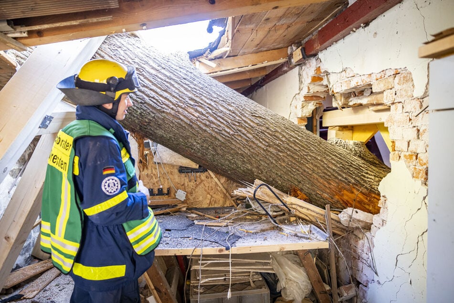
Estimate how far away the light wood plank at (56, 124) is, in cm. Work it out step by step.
Endpoints: (38, 135), (70, 111)
Physical size ≈ 26.8 cm
Size in the image = √((70 − 38)² + (135 − 111)²) = 40 px
Focal length ≈ 240 px
Depth = focal length × physical size / size in the image = 240 × 26.8 / 40 = 160.8 cm
